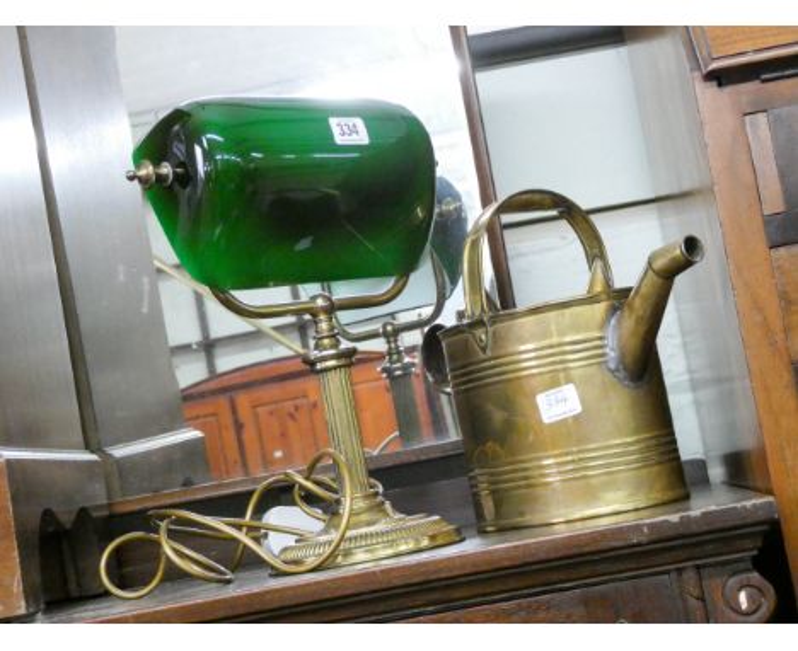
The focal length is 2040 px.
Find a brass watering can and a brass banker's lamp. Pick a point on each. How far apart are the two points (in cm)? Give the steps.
Brass watering can: at (563, 385), depth ≈ 170.3 cm
Brass banker's lamp: at (299, 236), depth ≈ 175.3 cm
Difference in the image plane ≈ 25.7 cm
Depth difference = 175.3 - 170.3 = 5.0 cm
Total distance = sqrt(difference in the image plane^2 + depth difference^2) = sqrt(25.7^2 + 5.0^2) = 26.2 cm
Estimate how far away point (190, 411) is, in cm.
200.6
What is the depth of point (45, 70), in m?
2.100
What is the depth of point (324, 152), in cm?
173.8
